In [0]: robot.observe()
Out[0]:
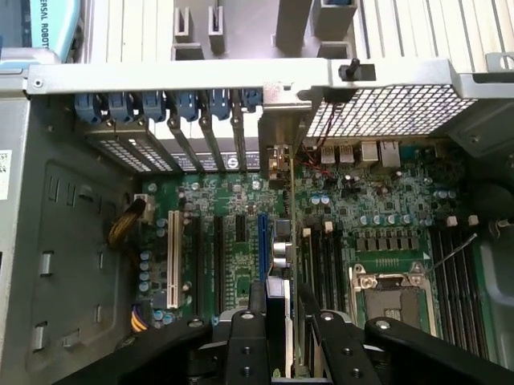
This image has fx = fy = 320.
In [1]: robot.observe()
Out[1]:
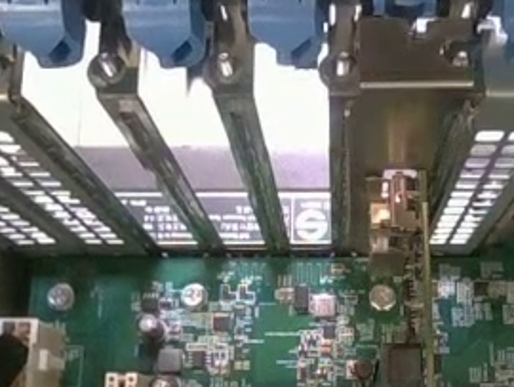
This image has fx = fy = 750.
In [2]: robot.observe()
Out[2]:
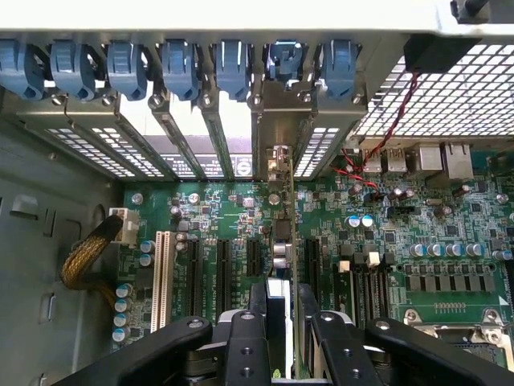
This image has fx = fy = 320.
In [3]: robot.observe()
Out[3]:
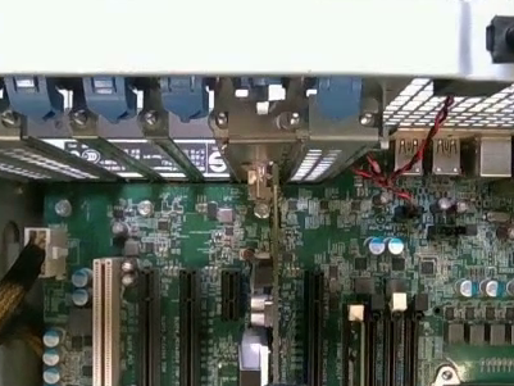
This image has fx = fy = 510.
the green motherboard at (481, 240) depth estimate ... 252 mm
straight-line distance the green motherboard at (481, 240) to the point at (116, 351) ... 190 mm
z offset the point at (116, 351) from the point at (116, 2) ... 135 mm
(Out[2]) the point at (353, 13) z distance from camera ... 89 mm
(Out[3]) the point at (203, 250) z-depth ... 252 mm
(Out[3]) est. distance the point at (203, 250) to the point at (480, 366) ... 150 mm
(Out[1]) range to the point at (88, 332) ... 235 mm
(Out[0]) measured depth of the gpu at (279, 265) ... 146 mm
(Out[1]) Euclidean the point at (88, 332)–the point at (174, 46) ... 129 mm
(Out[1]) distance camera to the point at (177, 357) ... 229 mm
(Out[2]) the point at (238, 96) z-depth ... 127 mm
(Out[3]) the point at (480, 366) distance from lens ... 246 mm
